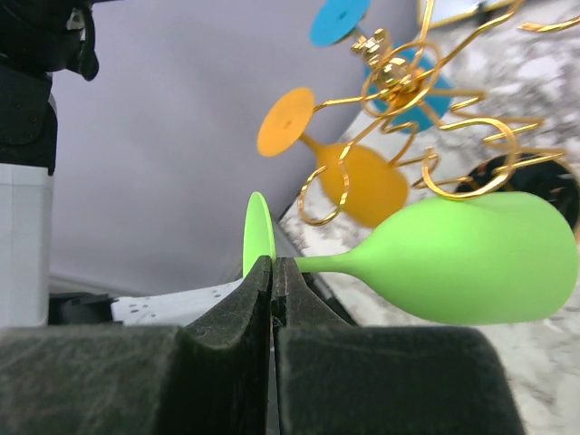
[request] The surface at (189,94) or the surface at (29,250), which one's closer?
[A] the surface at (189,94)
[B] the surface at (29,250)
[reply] [B]
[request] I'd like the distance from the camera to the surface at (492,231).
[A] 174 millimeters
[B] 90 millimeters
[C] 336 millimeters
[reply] [A]
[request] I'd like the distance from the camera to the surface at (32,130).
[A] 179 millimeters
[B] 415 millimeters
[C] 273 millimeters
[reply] [C]
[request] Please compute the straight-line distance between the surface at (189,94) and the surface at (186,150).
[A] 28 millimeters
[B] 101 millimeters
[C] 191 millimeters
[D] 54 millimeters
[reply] [B]
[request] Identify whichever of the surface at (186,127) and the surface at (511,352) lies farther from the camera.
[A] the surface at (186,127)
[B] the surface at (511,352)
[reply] [A]
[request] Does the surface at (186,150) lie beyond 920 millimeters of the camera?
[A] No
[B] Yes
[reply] [A]
